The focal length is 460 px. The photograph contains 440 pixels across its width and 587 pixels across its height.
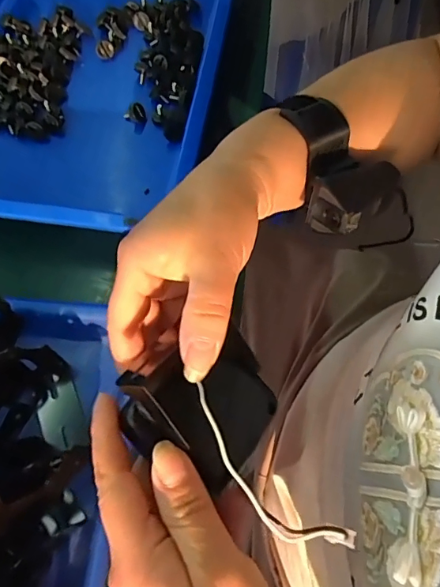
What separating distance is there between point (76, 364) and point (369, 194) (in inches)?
8.76

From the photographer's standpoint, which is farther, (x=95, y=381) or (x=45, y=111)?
(x=45, y=111)

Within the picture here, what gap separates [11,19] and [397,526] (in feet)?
1.685

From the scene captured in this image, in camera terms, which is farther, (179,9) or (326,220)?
(179,9)

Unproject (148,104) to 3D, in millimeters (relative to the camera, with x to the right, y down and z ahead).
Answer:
(-62, -170, 389)

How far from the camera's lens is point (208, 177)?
23.4cm

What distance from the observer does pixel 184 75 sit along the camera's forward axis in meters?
0.388

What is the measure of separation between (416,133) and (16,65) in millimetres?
348

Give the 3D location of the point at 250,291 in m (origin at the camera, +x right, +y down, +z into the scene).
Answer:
(0.038, -0.010, 0.561)

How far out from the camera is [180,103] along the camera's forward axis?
386 millimetres

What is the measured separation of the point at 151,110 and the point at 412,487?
337mm

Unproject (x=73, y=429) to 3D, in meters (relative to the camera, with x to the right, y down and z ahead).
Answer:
(-0.091, 0.081, 0.311)

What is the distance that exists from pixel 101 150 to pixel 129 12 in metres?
0.153

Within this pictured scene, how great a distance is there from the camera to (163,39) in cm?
41.5

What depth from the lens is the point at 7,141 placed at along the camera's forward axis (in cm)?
39.3

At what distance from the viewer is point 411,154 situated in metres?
0.304

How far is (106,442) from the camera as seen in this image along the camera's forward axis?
22.6 centimetres

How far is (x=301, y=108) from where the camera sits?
0.855ft

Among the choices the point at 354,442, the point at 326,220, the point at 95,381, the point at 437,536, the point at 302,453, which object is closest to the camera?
the point at 437,536

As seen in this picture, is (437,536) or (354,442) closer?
(437,536)

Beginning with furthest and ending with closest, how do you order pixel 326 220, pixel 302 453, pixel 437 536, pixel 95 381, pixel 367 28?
pixel 367 28 → pixel 302 453 → pixel 95 381 → pixel 326 220 → pixel 437 536

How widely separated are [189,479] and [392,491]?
10.7 cm

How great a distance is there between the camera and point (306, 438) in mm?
386
